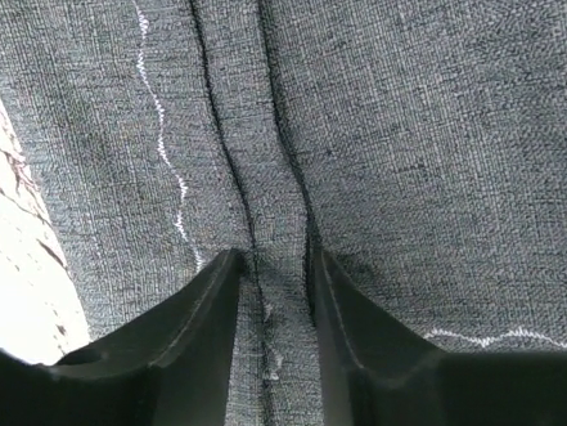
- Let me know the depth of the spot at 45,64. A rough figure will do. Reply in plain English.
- Depth: 141 millimetres.
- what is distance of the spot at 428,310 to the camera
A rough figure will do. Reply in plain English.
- It's roughly 138 millimetres from the lens.
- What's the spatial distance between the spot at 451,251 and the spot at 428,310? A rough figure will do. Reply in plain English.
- 19 millimetres or so.
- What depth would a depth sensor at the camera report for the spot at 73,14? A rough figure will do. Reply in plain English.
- Close to 136 millimetres.
